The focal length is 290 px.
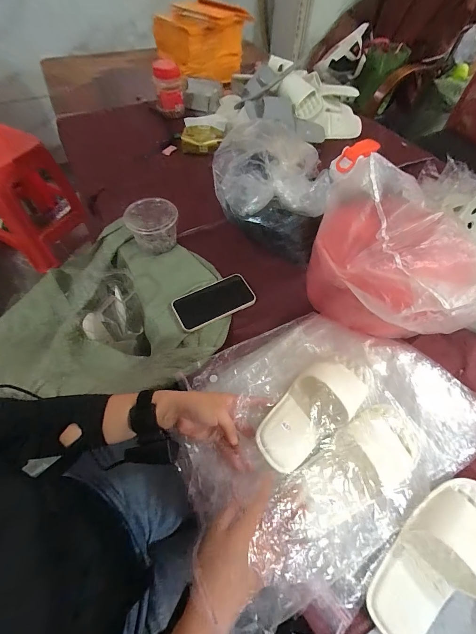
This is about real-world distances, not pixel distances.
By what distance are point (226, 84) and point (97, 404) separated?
121.9 centimetres

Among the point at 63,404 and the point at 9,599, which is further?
the point at 63,404

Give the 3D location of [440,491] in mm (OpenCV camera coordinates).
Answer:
(286, 247, 408)

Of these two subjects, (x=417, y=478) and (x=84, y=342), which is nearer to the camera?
(x=417, y=478)

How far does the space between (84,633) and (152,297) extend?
0.47 metres

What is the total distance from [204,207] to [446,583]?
113.6 cm

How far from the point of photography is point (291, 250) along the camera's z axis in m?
0.64

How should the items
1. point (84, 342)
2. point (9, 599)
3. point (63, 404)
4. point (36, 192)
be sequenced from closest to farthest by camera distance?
point (9, 599), point (63, 404), point (84, 342), point (36, 192)

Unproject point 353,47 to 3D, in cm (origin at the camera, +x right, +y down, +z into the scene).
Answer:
(54.1, -126.0, 134.7)

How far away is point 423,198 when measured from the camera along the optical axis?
0.52 m

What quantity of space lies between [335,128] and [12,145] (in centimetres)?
118.8

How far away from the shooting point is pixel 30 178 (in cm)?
128.8

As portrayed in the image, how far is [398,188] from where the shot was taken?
0.50 meters

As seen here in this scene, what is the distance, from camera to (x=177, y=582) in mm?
429

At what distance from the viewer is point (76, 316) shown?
63.4cm

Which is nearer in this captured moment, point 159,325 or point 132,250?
point 159,325

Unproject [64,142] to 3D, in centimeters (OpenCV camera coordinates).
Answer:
(-68.8, -69.5, 114.6)

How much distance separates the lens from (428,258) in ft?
1.57

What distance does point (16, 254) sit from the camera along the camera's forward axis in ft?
4.32

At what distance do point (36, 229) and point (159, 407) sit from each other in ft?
4.28

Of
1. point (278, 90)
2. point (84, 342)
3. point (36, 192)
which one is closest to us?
point (84, 342)

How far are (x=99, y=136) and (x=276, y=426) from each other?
1.18 metres

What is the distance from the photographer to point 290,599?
308 mm
